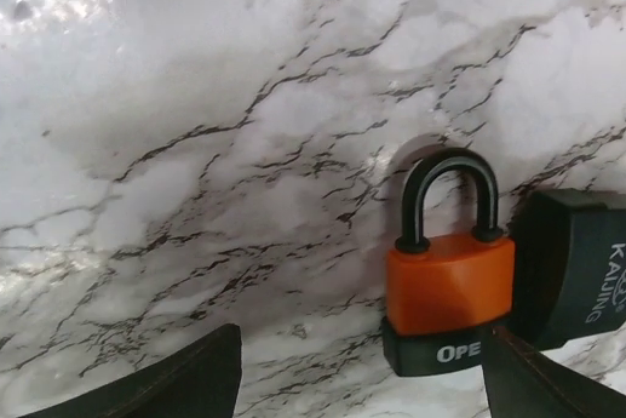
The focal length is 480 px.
Q: In order to align with the padlock seen at (449, 282), should the arm translate left or right?
A: Right.
Q: How far away from the viewer does the padlock seen at (449, 282) sit?
A: 0.147 meters.
